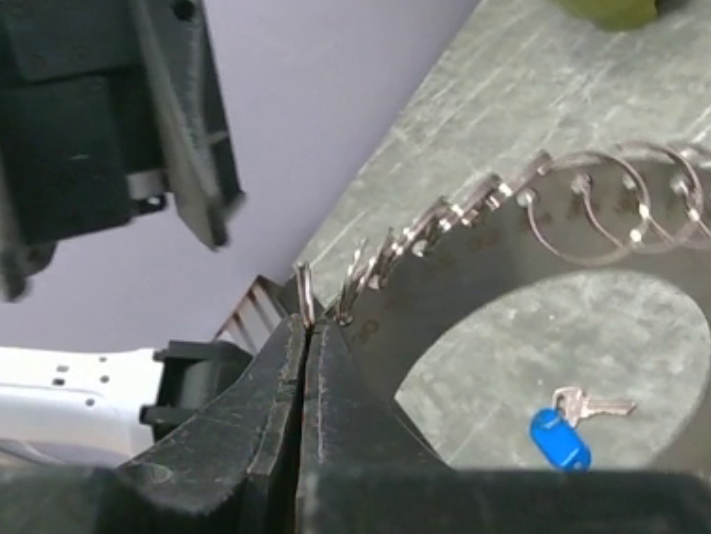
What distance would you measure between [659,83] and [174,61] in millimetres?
405

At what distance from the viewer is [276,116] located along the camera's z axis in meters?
0.765

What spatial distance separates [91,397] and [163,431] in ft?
0.176

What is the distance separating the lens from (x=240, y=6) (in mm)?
713

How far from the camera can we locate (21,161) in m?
0.226

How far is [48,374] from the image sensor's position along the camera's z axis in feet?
1.612

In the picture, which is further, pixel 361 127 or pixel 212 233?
pixel 361 127

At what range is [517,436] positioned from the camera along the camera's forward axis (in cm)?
45.4

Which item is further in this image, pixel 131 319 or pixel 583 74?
pixel 131 319

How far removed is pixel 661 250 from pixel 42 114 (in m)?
0.181

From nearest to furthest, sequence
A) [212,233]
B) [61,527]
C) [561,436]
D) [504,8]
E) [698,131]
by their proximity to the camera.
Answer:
1. [61,527]
2. [212,233]
3. [561,436]
4. [698,131]
5. [504,8]

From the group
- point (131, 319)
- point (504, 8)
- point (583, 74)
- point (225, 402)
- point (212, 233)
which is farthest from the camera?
point (131, 319)

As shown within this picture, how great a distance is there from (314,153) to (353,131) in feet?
0.165

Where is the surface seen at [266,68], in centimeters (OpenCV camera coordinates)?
(-9.0, -20.1, 74.4)

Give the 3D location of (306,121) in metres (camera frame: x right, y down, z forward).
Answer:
(-0.052, -0.154, 0.779)

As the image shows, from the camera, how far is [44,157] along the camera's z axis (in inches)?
9.00

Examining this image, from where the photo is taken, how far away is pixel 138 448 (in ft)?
1.595

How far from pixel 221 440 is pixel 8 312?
738mm

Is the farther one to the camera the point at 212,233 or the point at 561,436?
the point at 561,436

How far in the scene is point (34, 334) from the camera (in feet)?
2.500

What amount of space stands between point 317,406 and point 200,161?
0.341ft

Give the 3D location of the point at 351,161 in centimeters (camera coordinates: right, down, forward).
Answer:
(-0.5, -11.6, 81.4)

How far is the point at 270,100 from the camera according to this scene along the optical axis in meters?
0.757
